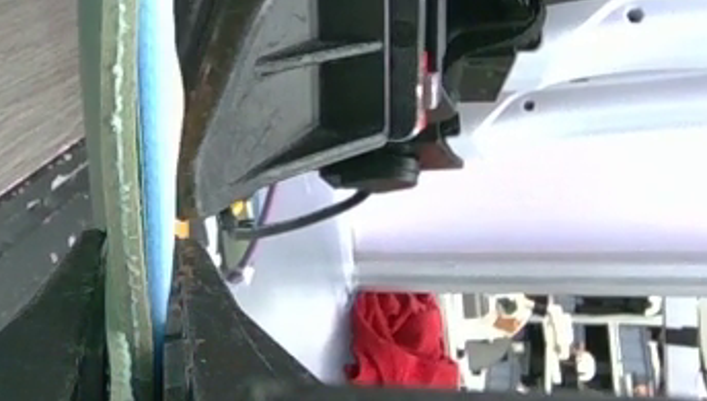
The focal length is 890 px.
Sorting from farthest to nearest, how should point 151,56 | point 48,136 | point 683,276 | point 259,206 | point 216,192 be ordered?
point 683,276
point 259,206
point 48,136
point 216,192
point 151,56

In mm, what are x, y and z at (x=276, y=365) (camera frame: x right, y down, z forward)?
(-8, 16, 89)

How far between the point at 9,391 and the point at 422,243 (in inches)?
32.99

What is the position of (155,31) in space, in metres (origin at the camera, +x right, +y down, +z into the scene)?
(-0.024, -0.021, 0.107)

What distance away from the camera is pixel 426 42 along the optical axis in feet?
0.745

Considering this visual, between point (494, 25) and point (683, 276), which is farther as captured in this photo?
point (683, 276)

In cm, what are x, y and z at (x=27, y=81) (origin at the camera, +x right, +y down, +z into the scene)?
(-13.6, -5.0, 35.4)

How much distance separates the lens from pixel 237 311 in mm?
105

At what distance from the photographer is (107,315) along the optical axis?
0.322ft

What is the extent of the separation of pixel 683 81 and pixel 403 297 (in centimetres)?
53.4

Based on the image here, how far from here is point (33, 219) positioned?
1.170 feet

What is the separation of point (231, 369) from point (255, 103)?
103 millimetres

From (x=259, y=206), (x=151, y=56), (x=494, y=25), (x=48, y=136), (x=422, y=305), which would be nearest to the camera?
(x=151, y=56)

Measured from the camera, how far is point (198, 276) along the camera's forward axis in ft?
0.381

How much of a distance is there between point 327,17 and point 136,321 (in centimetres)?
13.3

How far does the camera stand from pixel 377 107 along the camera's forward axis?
0.221 metres

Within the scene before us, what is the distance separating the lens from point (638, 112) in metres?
0.458

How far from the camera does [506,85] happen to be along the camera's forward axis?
0.379m

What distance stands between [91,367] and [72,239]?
31.7cm

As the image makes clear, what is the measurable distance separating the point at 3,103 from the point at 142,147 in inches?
10.22

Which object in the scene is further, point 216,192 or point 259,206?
point 259,206

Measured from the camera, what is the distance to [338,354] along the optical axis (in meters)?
0.842
